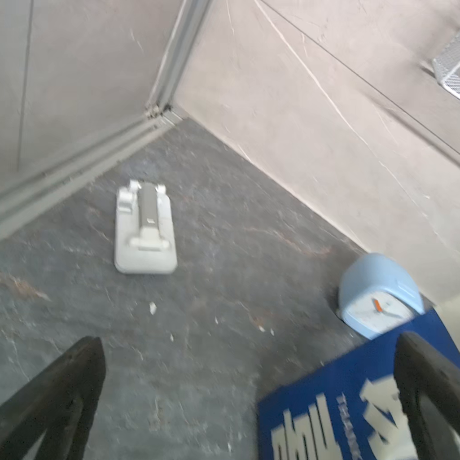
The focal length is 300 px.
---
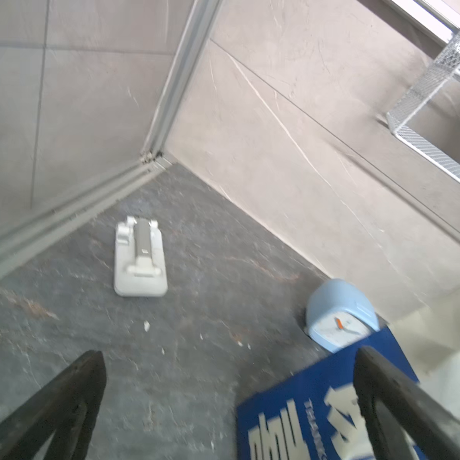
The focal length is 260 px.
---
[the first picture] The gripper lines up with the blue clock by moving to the right.
